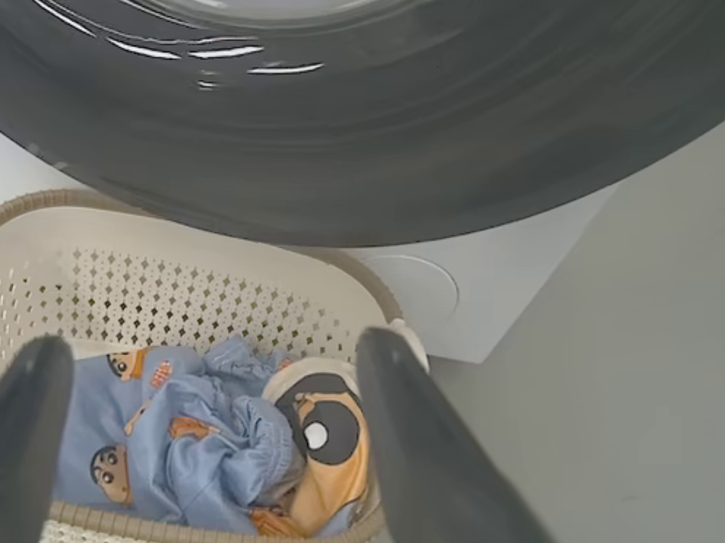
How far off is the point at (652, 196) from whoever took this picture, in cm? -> 89.8 centimetres
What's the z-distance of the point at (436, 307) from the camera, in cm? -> 55.6 centimetres
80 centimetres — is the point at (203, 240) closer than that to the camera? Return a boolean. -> True
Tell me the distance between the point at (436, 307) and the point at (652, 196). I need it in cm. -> 45.5 centimetres
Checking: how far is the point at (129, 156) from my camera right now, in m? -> 0.377 metres
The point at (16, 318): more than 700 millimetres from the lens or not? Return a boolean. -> False
